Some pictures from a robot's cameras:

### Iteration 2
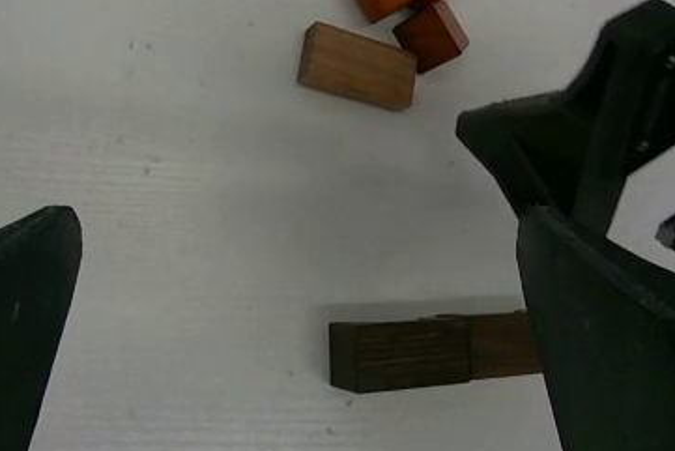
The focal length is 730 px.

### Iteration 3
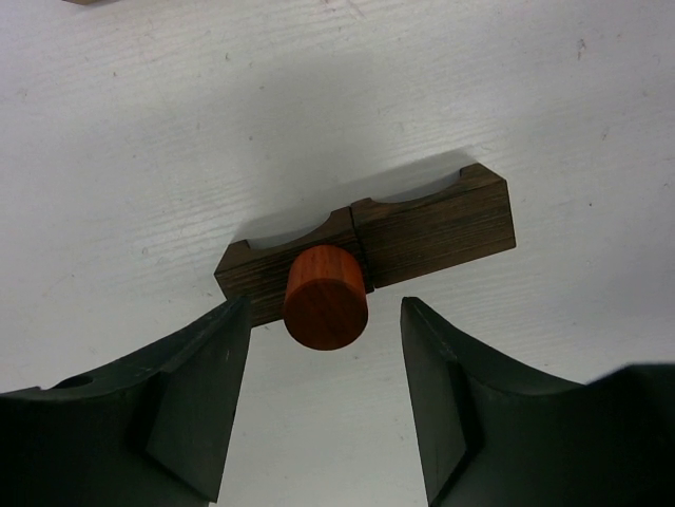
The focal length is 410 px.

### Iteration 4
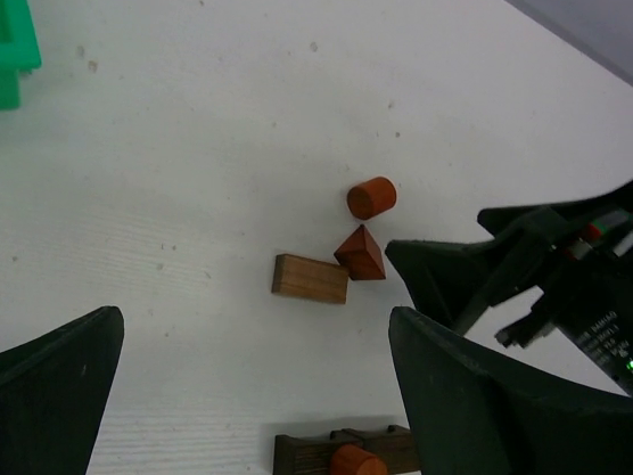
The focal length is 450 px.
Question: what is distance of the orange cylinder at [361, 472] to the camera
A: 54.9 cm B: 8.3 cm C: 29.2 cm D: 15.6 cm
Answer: C

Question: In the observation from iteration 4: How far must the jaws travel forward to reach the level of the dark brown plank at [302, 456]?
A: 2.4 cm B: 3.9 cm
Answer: A

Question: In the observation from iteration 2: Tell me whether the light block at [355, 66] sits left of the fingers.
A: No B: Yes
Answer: A

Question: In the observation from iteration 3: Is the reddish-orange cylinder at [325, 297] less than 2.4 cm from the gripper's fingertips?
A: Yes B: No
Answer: A

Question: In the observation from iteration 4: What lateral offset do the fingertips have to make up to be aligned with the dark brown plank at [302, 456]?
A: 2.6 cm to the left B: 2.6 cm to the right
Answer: B

